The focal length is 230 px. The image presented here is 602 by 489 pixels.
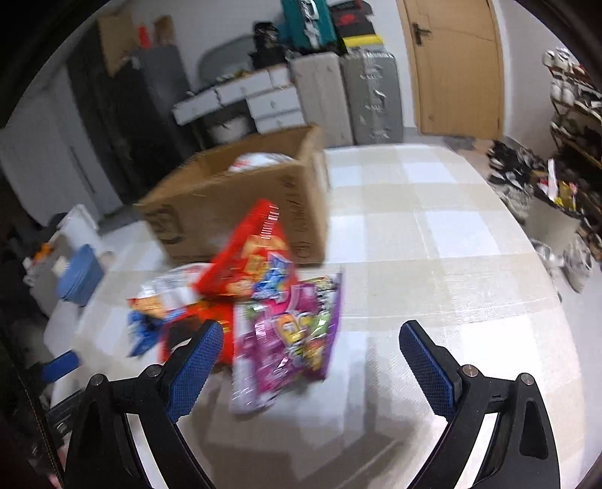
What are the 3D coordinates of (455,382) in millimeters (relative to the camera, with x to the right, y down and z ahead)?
(50, 42, 60)

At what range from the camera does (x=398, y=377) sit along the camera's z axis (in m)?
0.154

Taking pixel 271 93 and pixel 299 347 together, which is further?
pixel 271 93

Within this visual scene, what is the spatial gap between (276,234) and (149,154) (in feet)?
8.062

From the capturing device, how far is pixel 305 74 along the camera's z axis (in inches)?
46.87

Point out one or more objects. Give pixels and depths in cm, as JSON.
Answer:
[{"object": "tall red bag", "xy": [248, 260], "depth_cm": 17.6}, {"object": "purple candy bag", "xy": [289, 335], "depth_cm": 15.2}]

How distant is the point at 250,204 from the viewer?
0.640ft

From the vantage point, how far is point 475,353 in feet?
0.482

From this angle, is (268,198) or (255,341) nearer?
(255,341)

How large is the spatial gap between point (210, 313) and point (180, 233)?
0.382ft

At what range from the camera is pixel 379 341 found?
0.179m

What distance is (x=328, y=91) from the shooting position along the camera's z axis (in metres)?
1.271

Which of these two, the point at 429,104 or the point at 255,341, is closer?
the point at 255,341

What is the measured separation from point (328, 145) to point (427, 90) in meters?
1.141

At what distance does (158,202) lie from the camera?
0.677 feet

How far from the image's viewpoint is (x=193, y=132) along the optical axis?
1713 mm

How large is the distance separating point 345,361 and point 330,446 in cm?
7.2

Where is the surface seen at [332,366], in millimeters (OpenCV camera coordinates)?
(17, 86, 172)
